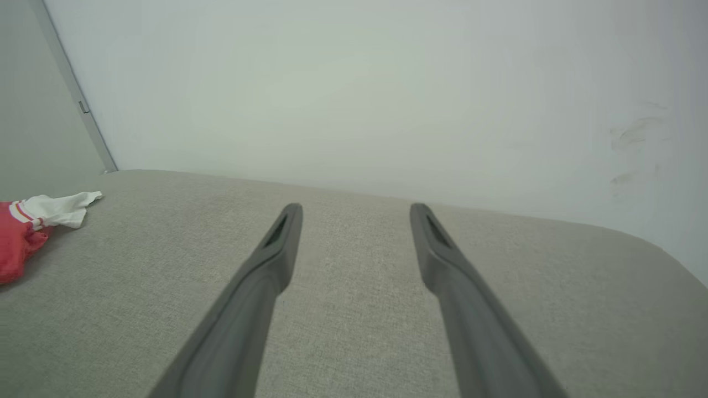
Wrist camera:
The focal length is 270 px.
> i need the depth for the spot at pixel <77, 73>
29.3 in.
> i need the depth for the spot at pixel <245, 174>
29.8 in.
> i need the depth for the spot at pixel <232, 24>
22.7 in.
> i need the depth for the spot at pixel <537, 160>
21.7 in.
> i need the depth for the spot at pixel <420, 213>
3.8 in.
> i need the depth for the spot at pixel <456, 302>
2.7 in.
